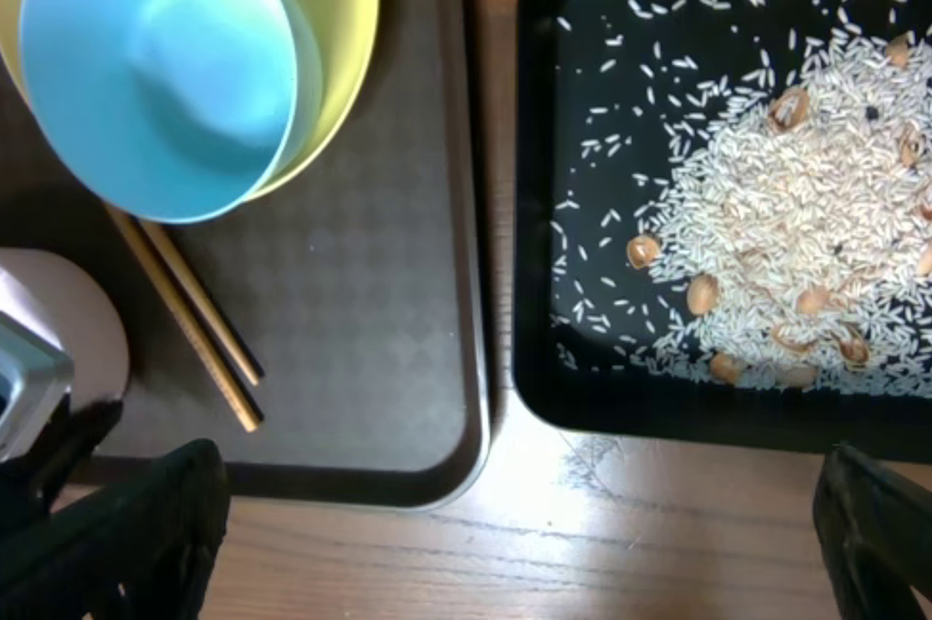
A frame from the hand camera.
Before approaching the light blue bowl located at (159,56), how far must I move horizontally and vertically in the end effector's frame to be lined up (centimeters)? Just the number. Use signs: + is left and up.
[16.2, 4.4]

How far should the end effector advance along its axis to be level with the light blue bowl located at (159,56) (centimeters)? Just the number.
22.2

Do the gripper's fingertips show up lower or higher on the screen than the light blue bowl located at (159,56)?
lower

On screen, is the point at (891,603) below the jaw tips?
yes

